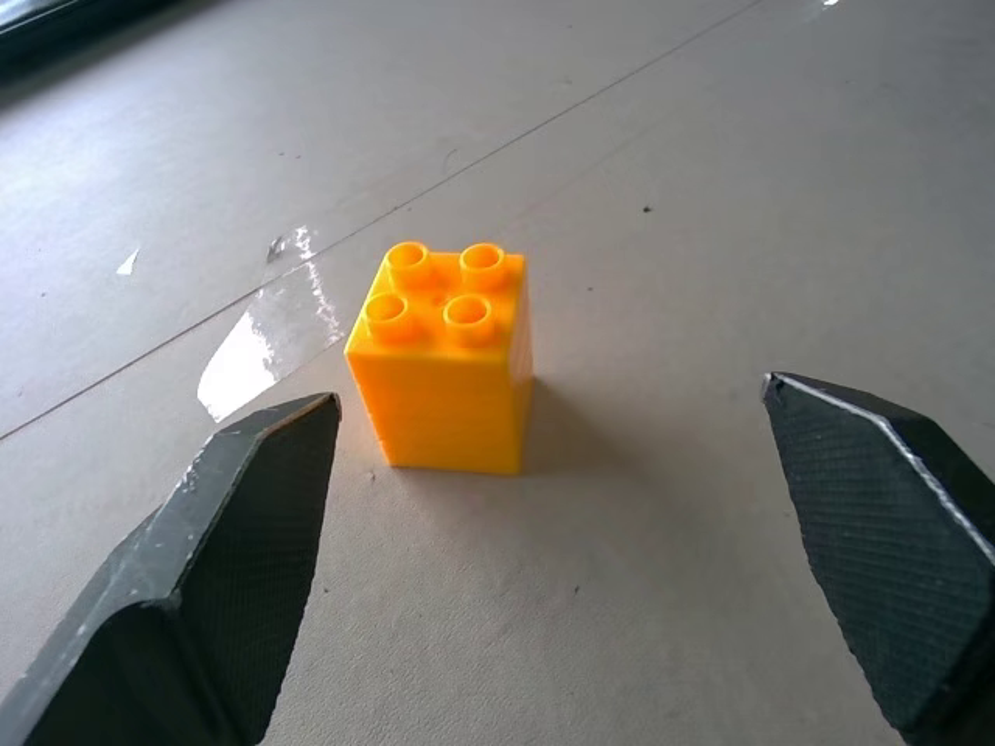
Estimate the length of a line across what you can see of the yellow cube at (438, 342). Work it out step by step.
Physical size ≈ 4.6 cm
Endpoints: (436, 467), (440, 254)
Apparent size = sqrt((440 - 436)^2 + (467 - 254)^2) = 213 px
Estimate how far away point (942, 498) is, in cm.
6.3
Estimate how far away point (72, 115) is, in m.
0.268
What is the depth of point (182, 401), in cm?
15.1
